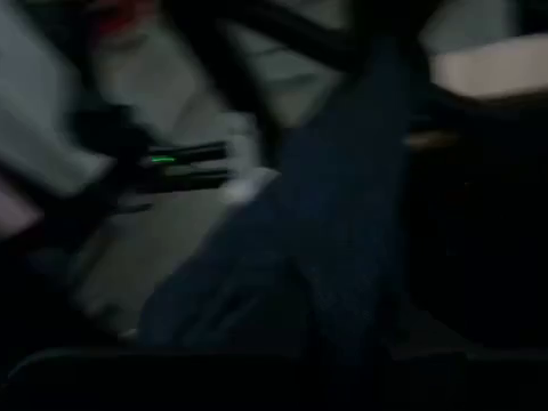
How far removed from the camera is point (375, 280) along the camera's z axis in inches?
3.08

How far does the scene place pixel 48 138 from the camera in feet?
6.153

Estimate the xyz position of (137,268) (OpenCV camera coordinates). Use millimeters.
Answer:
(-718, 335, 1953)

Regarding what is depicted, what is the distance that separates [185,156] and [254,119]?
7.53 inches

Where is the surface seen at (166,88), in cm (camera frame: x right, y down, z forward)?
(-87.8, -95.5, 302.2)

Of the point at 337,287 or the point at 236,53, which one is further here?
the point at 236,53

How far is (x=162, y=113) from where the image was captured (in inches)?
113.35

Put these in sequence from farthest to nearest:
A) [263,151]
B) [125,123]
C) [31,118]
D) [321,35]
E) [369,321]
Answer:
[31,118], [125,123], [263,151], [321,35], [369,321]

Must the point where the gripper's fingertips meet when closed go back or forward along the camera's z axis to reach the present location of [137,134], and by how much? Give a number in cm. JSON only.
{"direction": "forward", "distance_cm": 39.6}

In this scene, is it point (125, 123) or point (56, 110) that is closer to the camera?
point (125, 123)

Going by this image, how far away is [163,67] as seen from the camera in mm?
3152

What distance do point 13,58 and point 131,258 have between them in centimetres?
113.2

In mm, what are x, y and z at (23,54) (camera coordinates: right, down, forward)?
(-1221, -737, 1806)

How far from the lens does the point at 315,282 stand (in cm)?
8.2

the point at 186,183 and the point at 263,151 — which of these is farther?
the point at 186,183

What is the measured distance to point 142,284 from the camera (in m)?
1.852

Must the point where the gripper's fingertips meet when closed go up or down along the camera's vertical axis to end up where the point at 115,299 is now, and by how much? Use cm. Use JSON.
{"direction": "down", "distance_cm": 46.1}

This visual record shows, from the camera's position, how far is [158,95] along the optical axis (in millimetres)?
3008

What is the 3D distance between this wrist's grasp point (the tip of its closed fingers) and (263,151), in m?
0.284

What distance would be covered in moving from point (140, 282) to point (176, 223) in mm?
369

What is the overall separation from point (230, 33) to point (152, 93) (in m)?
2.998

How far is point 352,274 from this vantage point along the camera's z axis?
81 millimetres

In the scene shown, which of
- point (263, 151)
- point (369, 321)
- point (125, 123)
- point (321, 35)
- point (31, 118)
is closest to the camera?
point (369, 321)

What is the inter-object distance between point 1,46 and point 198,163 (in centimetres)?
183.1

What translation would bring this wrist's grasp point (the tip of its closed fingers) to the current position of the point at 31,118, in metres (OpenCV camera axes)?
(-1.203, -0.448, 1.711)

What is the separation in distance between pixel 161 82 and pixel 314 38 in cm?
308.6

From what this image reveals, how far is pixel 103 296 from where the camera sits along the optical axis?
6.391ft
